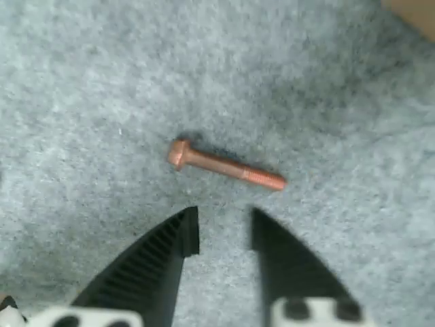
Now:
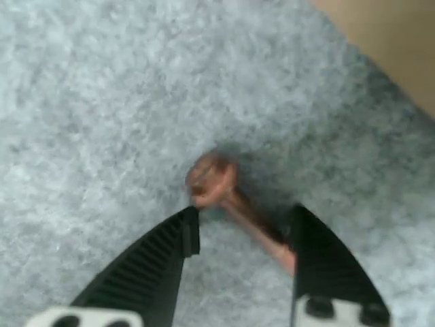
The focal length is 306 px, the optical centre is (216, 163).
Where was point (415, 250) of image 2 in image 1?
[379, 101]
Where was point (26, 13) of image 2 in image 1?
out of view
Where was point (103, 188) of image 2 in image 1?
[150, 78]
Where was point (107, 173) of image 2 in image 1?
[152, 65]
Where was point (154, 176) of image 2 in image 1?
[184, 63]
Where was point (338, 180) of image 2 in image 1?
[313, 49]
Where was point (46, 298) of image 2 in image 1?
[113, 184]
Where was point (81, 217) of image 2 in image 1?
[136, 105]
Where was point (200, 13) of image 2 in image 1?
out of view
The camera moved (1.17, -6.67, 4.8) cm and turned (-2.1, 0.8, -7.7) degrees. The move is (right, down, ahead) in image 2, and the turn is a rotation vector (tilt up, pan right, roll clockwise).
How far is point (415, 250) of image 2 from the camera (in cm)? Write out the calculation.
Match in image 1: (379, 101)
Lens distortion: small
Without the rotation = (379, 101) rotated by (2.1, -0.8, 7.7) degrees = (382, 112)
Disparity in y = 112 − 250 = -138 px
Pixels from centre = 112 − 163 = -51 px
Depth = (focal length × move down − pixels from centre × move ahead) ÷ disparity = (306 × (-6.67) − (-51) × 4.8) ÷ (-138) = (-2041.02 − (-244.8)) ÷ (-138) = -1796.22 ÷ (-138) = 13.0 cm
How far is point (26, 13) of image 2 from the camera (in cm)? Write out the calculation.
Match in image 1: out of view, so can't triangulate
Depth ≈ 9.2 cm
